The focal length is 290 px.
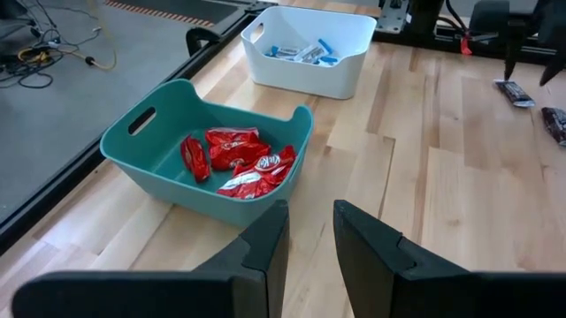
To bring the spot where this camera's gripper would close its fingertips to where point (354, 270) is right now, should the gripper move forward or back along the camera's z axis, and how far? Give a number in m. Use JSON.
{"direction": "back", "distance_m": 0.027}

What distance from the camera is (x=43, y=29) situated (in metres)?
2.60

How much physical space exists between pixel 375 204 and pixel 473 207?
0.11 meters

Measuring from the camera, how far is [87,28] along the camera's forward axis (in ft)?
8.80

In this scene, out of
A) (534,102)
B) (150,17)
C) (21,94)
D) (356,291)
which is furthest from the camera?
(150,17)

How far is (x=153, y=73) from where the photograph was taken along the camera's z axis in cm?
214.0

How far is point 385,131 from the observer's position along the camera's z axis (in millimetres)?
405

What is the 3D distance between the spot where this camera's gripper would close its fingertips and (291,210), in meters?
0.22

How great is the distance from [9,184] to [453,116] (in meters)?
1.99

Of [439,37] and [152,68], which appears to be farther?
[152,68]

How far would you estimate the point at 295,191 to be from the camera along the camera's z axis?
341mm

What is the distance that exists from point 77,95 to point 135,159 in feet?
6.97

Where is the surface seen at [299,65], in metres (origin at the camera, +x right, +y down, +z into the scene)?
(0.021, -0.144, 0.429)

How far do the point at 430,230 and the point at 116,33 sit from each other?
3142 millimetres

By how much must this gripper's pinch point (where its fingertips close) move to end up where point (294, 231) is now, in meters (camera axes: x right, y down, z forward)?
(-0.001, 0.056, 0.196)

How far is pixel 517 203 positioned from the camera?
1.049ft

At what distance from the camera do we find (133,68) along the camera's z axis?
2.19 meters

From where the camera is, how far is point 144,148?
13.67 inches

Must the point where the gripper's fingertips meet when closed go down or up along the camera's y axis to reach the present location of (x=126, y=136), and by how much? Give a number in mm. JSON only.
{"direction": "up", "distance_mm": 47}

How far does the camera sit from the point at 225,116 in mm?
376

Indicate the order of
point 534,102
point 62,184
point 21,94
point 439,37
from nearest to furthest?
point 62,184 < point 534,102 < point 439,37 < point 21,94

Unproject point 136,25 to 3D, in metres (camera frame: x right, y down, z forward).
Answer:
(-1.427, -1.309, 2.719)

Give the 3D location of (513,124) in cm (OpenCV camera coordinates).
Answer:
(32.7, -5.4, 40.7)

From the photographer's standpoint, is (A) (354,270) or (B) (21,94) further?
(B) (21,94)

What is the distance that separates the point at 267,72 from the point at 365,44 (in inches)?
6.13

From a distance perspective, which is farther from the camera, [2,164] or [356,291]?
[2,164]

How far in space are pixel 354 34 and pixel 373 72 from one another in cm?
7.4
